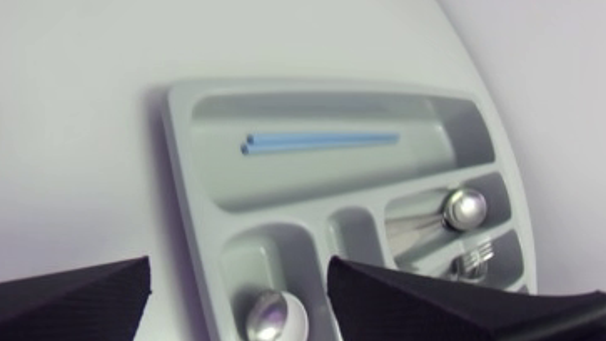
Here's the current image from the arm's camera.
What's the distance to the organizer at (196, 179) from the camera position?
191 mm.
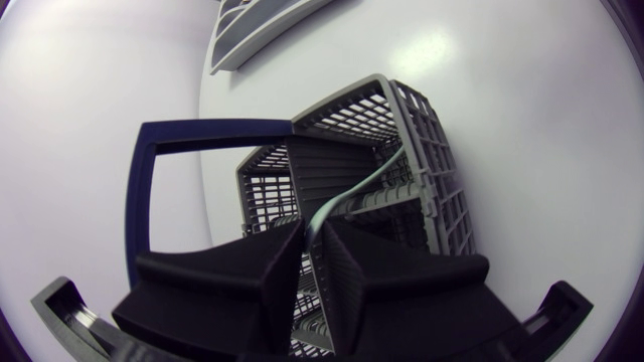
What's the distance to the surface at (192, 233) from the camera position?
556 mm.
